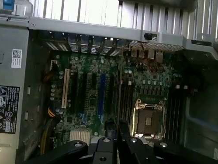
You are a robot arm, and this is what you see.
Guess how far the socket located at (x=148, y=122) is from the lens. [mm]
410 mm

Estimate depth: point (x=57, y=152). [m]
0.092 m

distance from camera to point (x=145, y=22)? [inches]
16.7 in

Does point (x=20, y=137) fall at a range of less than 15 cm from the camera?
no

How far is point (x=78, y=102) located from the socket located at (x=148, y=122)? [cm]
17.2 cm

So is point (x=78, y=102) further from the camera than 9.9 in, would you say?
yes

